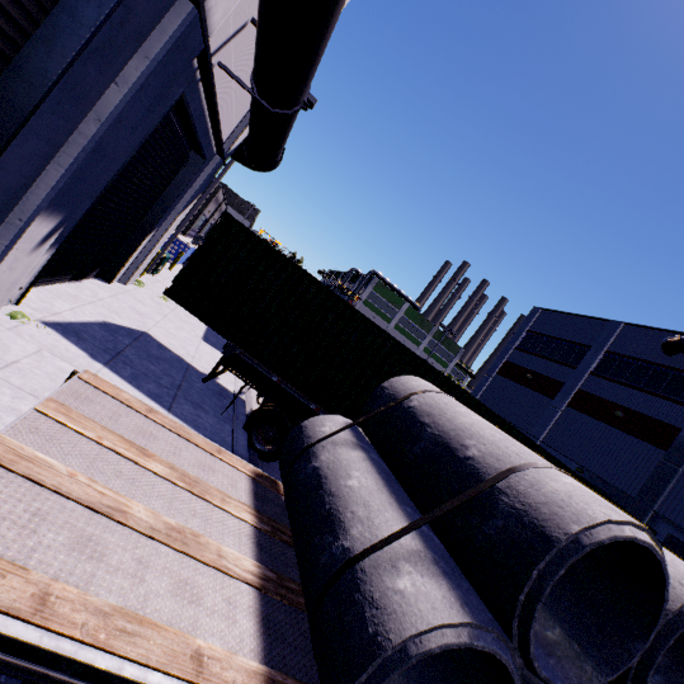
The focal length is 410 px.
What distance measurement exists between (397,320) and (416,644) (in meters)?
77.7

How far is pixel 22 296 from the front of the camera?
6.64 m

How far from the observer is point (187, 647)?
1.76 metres

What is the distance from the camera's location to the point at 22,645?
142 cm

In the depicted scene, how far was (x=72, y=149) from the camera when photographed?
4.76 metres

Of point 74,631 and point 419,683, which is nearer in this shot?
point 74,631

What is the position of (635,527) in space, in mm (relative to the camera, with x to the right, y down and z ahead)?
(1344, 844, 1874)

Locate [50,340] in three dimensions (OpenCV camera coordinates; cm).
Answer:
(-449, -3, 637)

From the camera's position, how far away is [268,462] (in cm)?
839

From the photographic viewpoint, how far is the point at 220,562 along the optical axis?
2333mm

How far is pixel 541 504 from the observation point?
198 cm

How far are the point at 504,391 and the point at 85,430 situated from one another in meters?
34.5

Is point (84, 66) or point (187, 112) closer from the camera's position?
point (84, 66)

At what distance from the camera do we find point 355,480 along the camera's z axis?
2.76 m

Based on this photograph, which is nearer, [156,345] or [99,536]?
[99,536]

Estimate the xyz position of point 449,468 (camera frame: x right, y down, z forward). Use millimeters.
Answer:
(667, 775, 2524)

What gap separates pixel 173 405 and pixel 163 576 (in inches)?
222

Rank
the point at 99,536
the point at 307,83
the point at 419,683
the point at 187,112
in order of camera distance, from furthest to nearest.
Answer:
the point at 187,112, the point at 307,83, the point at 419,683, the point at 99,536

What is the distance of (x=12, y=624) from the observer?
142 centimetres

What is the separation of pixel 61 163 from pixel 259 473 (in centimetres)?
431

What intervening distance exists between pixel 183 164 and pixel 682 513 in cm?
2570

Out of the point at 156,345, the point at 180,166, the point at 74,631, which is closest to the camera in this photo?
the point at 74,631

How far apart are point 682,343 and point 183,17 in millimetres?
27753
